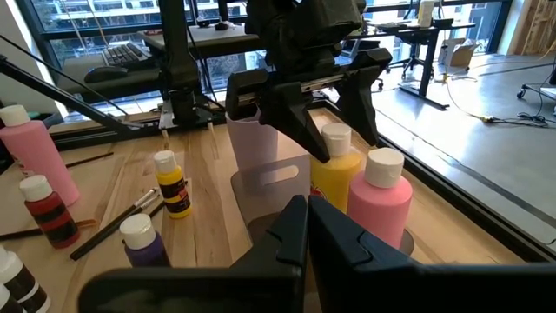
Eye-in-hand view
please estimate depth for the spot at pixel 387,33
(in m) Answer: The distance between the camera and the spot at pixel 387,33 comes out to 2.42 m.
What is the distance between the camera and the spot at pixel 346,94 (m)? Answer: The depth of the spot at pixel 346,94 is 0.31 m.
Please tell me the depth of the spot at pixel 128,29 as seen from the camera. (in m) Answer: The camera is separated from the spot at pixel 128,29 by 3.13 m.
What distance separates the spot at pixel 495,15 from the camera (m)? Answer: The spot at pixel 495,15 appears at a camera distance of 4.38 m.
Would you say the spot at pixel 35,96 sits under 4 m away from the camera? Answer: yep
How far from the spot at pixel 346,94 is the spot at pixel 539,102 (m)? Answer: distance from the spot at pixel 539,102 to the spot at pixel 346,94 is roughly 3.72 m
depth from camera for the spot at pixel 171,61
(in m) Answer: Seen from the camera, the spot at pixel 171,61 lies at a depth of 0.59 m.
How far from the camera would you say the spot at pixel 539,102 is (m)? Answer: The picture puts the spot at pixel 539,102 at a depth of 2.92 m.
